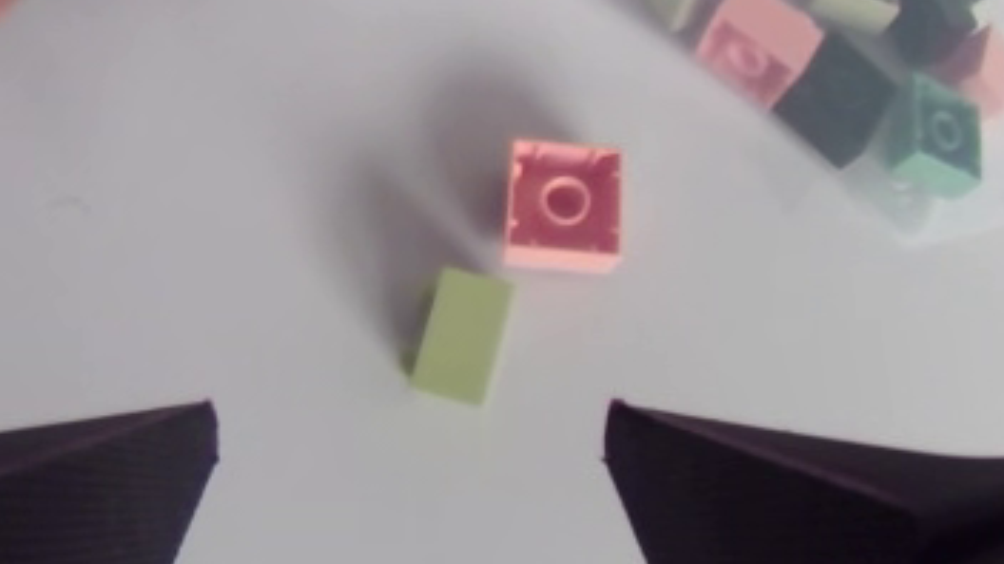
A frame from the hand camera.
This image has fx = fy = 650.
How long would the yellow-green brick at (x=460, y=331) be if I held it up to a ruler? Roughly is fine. 3 cm.
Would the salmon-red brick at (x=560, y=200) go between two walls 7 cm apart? Yes.
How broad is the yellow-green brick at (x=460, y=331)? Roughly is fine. 2 cm.
